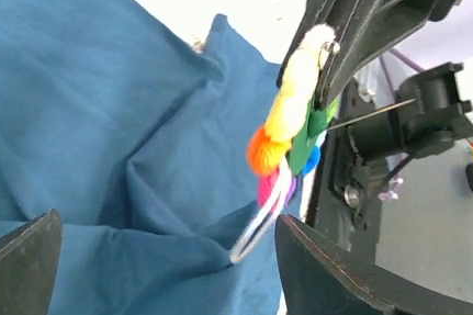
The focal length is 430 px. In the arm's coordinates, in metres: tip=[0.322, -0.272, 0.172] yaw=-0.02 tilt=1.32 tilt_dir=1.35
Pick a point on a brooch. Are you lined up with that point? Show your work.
Brooch: pixel (284, 126)
Where the gripper would land, going straight down: (22, 272)
Error right in the image ≈ 0.013 m
Error up in the image ≈ 0.025 m
Image right, in the arm's axes = (cos(yaw), sin(yaw)) = (cos(-0.02), sin(-0.02)) = (1.000, -0.020)
Image up, in the arm's axes = (-sin(yaw), cos(yaw)) = (0.020, 1.000)
Move = error right × image right + error up × image up = 0.013 × (1.000, -0.020) + 0.025 × (0.020, 1.000) = (0.013, 0.025) m
New position = tip + move = (0.322, -0.272) + (0.013, 0.025) = (0.335, -0.247) m
Distance to move = √(0.013² + 0.025²) = 0.028 m
Lined up (within 0.02 m)? 0.028 ≥ 0.02, so no
